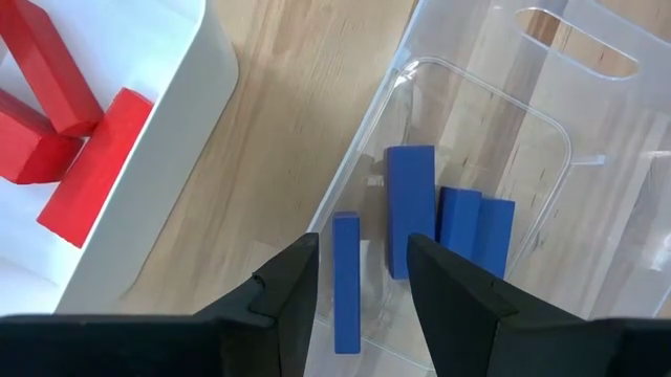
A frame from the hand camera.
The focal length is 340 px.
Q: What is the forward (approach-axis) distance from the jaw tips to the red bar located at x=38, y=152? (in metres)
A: approximately 0.077 metres
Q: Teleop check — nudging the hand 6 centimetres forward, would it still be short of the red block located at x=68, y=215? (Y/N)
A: Y
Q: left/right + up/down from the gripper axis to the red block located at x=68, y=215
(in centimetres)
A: 16.1 centimetres left and 2.1 centimetres down
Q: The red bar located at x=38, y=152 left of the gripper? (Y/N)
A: Y
